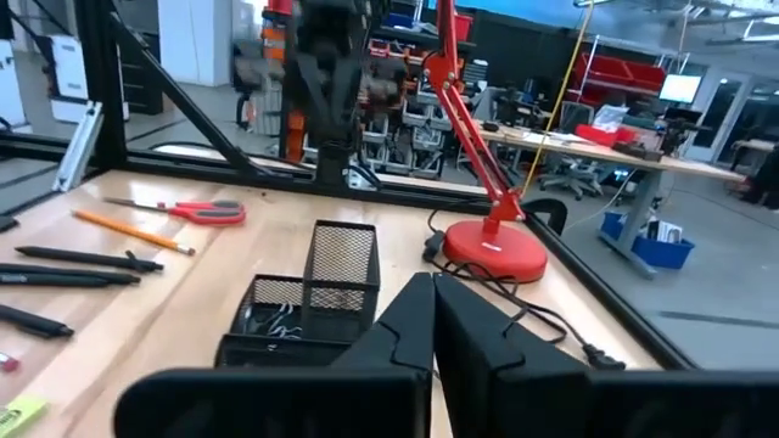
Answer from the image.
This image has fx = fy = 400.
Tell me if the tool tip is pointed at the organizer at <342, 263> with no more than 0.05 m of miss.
no
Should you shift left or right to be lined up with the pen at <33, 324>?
Easy: left.
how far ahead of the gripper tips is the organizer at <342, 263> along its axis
The organizer at <342, 263> is 0.226 m ahead.
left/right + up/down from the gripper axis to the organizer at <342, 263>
The gripper should go 0.055 m to the left and 0.106 m down.
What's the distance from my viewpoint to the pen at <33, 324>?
About 0.313 m.
